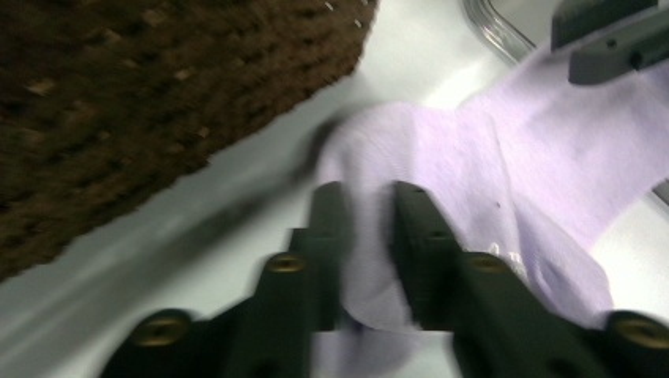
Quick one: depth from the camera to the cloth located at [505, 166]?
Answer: 137 millimetres
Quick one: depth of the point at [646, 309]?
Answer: 137 millimetres
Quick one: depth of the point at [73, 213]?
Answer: 98 millimetres
